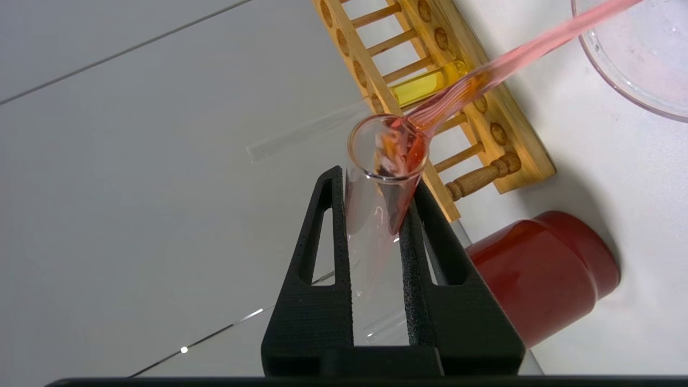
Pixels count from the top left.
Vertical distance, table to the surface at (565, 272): 3.7 cm.
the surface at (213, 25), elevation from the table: 17.1 cm.
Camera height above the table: 16.8 cm.
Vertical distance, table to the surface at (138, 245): 37.7 cm.
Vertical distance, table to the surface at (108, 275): 42.4 cm.
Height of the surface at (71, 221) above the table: 44.2 cm.
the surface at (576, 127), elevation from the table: 0.0 cm.
